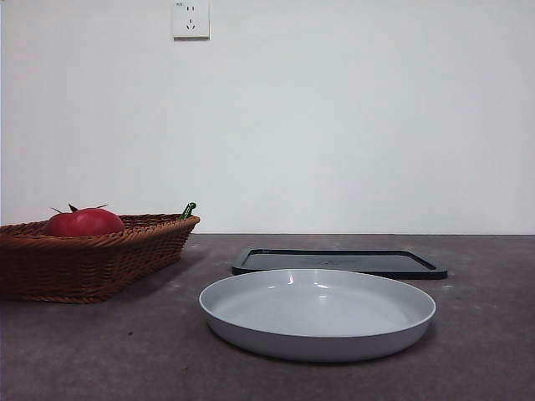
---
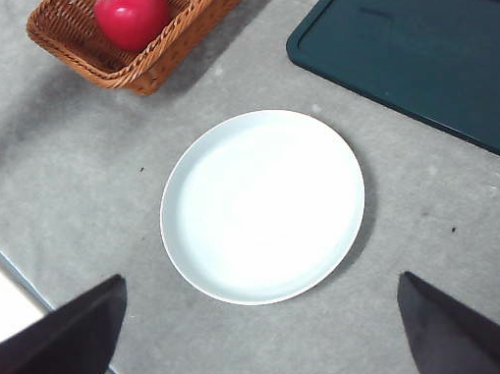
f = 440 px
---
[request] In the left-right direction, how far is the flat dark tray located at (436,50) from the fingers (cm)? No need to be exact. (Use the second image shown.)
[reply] About 17 cm right, I think.
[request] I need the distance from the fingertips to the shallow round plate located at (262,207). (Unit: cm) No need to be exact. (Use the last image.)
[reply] Distance is 28 cm.
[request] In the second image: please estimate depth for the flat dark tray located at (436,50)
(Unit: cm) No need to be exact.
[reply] The camera is 43 cm from the flat dark tray located at (436,50).
